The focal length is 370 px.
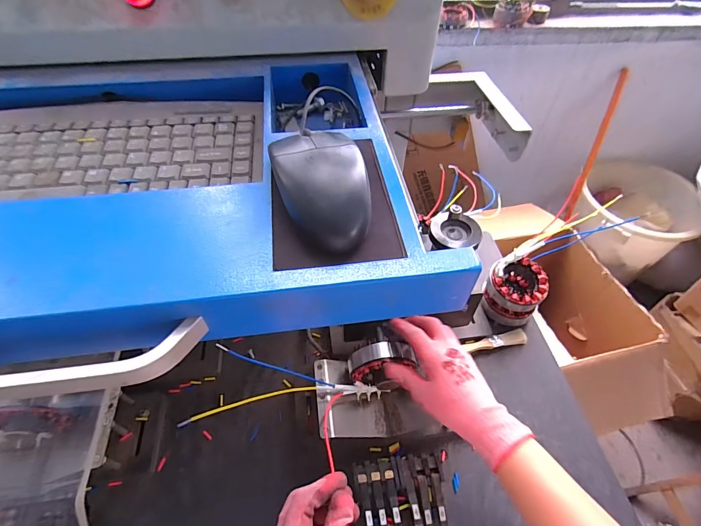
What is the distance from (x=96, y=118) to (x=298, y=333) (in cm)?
38.3

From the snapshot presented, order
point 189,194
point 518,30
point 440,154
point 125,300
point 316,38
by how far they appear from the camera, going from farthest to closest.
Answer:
point 440,154, point 518,30, point 316,38, point 189,194, point 125,300

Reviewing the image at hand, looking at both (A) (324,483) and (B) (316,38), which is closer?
(A) (324,483)

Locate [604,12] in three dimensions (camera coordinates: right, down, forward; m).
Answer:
(0.751, -0.738, 1.082)

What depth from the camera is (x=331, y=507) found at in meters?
0.33

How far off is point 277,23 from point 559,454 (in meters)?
0.61

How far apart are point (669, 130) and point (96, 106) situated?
172.5 centimetres

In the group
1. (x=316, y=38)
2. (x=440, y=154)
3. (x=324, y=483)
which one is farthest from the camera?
(x=440, y=154)

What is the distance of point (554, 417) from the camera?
0.51 metres

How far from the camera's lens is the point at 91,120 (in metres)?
0.34

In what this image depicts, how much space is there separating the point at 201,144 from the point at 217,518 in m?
0.42

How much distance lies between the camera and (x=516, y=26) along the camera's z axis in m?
1.04

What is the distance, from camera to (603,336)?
106.6 centimetres

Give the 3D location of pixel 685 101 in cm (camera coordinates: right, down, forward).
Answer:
(112.7, -54.3, 123.4)

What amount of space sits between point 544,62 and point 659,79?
0.40 metres

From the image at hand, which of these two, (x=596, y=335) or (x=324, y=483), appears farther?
(x=596, y=335)

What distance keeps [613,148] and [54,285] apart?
171.6cm

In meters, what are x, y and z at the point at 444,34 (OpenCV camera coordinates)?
(0.266, -0.648, 1.042)

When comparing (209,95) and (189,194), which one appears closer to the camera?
(189,194)

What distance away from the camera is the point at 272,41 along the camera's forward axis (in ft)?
1.23

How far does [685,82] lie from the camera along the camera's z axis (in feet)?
3.90

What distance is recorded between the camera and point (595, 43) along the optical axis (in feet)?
3.54

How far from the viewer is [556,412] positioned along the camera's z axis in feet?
1.70
